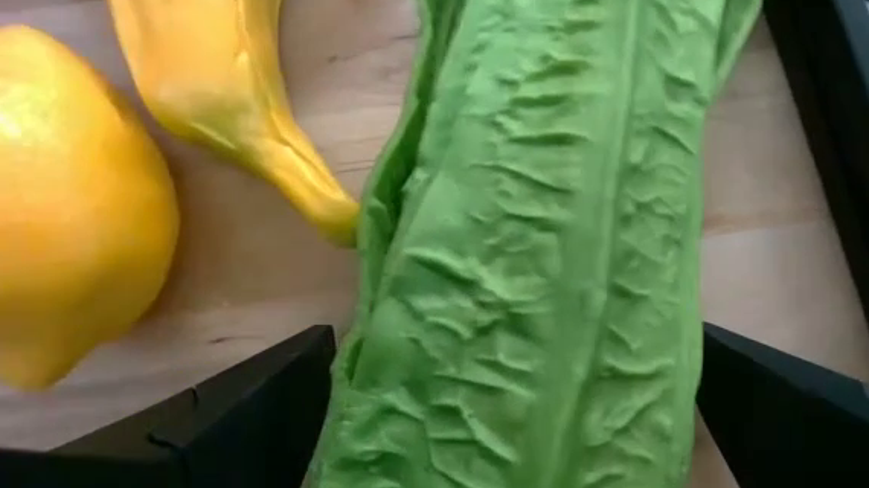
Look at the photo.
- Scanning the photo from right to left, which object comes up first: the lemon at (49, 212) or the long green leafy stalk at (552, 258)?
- the long green leafy stalk
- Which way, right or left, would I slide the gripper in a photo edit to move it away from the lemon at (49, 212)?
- right
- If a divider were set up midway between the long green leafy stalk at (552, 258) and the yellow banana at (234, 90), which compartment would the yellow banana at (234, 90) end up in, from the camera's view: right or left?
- left
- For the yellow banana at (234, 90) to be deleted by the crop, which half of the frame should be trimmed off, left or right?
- left
